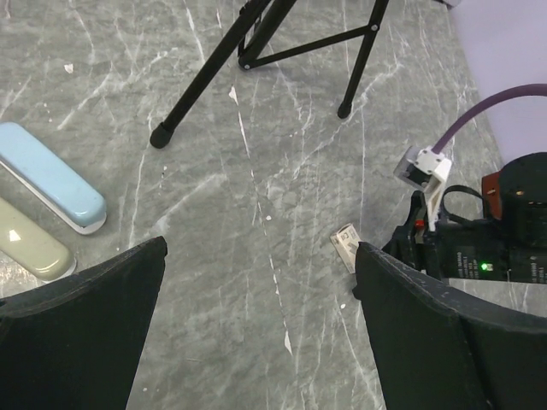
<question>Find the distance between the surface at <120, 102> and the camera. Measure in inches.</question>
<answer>About 13.7in.</answer>
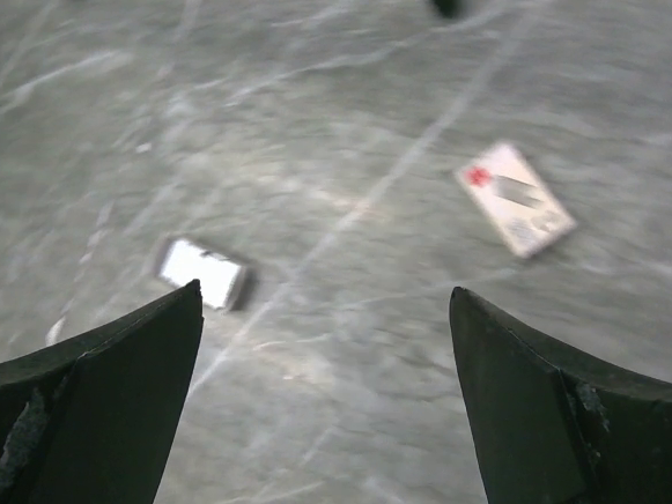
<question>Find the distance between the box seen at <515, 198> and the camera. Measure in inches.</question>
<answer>About 8.9in.</answer>
